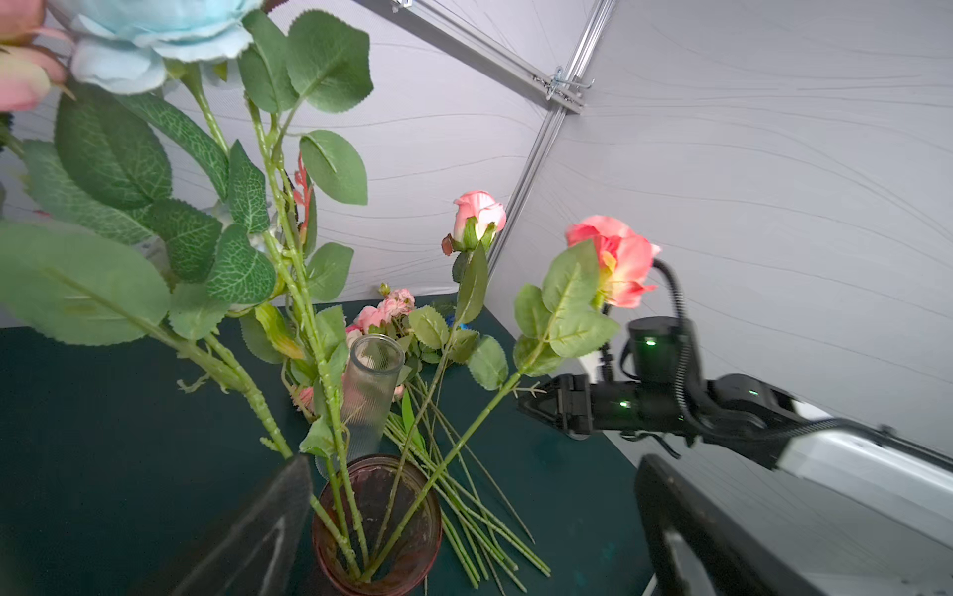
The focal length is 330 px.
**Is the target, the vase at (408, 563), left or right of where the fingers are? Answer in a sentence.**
To center on the vase at (408, 563), the arm must translate left.

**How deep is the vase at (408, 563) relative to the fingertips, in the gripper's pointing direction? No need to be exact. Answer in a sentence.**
Moving straight along its axis, the tool tip reaches the level of the vase at (408, 563) after 7 cm.

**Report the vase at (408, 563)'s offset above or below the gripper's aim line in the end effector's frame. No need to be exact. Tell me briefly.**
Move the gripper 20 cm down.

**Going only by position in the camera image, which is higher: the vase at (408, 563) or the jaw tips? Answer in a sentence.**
In the camera image, the jaw tips appear higher than the vase at (408, 563).

